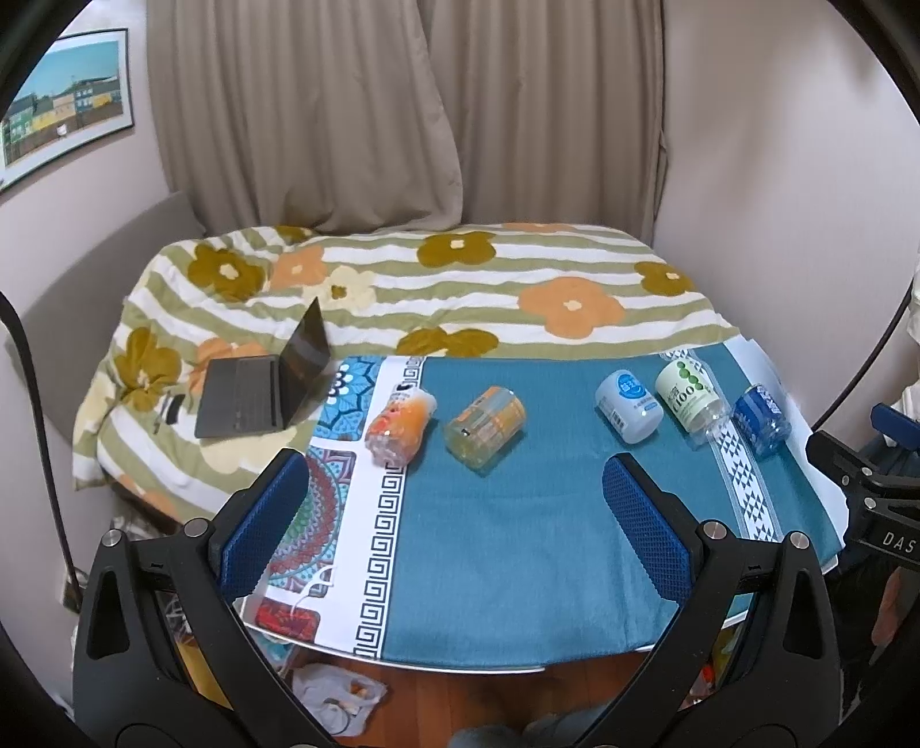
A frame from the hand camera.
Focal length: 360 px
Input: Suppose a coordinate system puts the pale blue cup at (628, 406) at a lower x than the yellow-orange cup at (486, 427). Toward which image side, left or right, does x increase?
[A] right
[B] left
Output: [B]
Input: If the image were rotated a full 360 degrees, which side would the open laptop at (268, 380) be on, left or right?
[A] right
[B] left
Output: [B]
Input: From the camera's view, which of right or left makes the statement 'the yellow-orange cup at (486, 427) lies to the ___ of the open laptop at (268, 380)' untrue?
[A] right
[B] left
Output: [B]
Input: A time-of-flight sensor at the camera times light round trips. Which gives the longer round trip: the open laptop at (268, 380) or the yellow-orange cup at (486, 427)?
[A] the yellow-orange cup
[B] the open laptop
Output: [B]
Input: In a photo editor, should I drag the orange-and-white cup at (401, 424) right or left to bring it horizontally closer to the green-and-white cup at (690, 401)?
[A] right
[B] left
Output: [A]
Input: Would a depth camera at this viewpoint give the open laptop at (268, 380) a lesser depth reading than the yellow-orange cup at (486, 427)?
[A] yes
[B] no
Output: [B]
